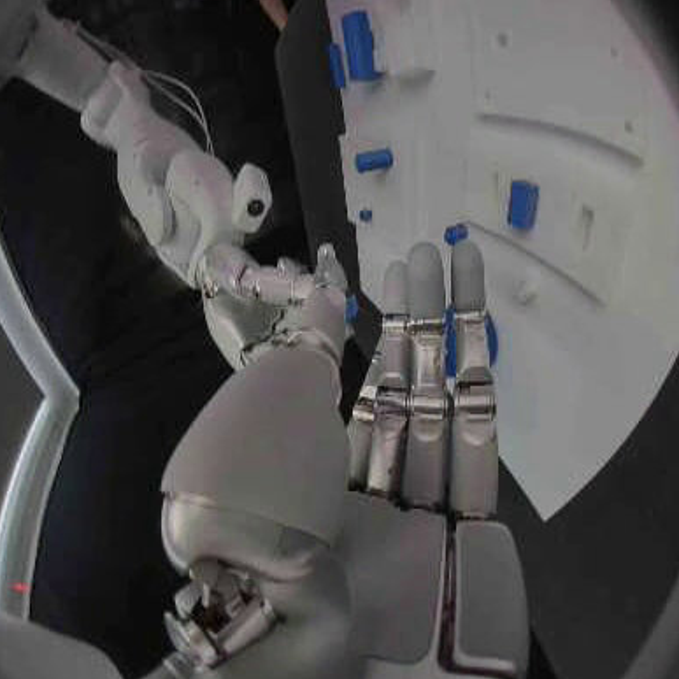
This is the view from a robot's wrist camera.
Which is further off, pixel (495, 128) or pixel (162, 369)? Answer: Pixel (162, 369).
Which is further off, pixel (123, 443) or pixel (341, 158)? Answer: Pixel (123, 443).
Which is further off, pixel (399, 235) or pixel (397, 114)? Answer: Pixel (399, 235).
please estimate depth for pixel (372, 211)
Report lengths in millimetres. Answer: 287 mm.
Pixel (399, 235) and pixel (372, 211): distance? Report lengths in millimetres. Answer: 50 mm.
